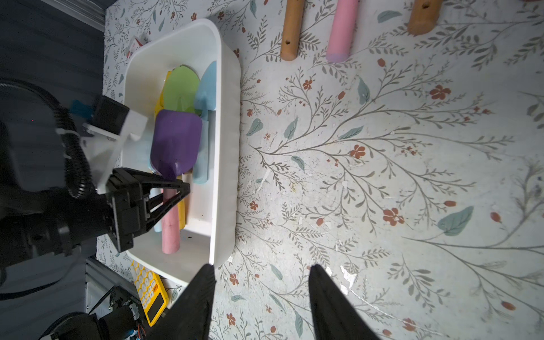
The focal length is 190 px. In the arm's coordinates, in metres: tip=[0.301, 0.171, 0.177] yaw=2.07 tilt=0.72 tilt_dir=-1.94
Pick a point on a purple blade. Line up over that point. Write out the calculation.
Purple blade: pixel (176, 141)
Where the gripper would land: (330, 218)
Error right in the picture ~ -0.195 m
Error up in the picture ~ 0.096 m
Picture right, in the arm's axes = (cos(yaw), sin(yaw)) = (cos(2.07), sin(2.07)) = (-0.479, 0.878)
Picture up, in the arm's axes = (-sin(yaw), cos(yaw)) = (-0.878, -0.479)
Move = error right * picture right + error up * picture up = -0.195 * (-0.479, 0.878) + 0.096 * (-0.878, -0.479) = (0.009, -0.217) m
New position = tip + move = (0.301, 0.171) + (0.009, -0.217) = (0.310, -0.046) m
Length of the move = sqrt(0.009**2 + (-0.217)**2) = 0.217 m
Lined up before moving (within 0.02 m)? 0.217 >= 0.02, so no
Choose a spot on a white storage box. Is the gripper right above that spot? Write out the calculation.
White storage box: pixel (227, 147)
Where the gripper would land: (330, 218)
Error right in the picture ~ -0.125 m
Error up in the picture ~ 0.085 m
Picture right, in the arm's axes = (cos(yaw), sin(yaw)) = (cos(2.07), sin(2.07)) = (-0.479, 0.878)
Picture up, in the arm's axes = (-sin(yaw), cos(yaw)) = (-0.878, -0.479)
Move = error right * picture right + error up * picture up = -0.125 * (-0.479, 0.878) + 0.085 * (-0.878, -0.479) = (-0.015, -0.150) m
New position = tip + move = (0.301, 0.171) + (-0.015, -0.150) = (0.286, 0.021) m
Length of the move = sqrt((-0.015)**2 + (-0.150)**2) = 0.151 m
Lined up (within 0.02 m)? 0.151 >= 0.02, so no
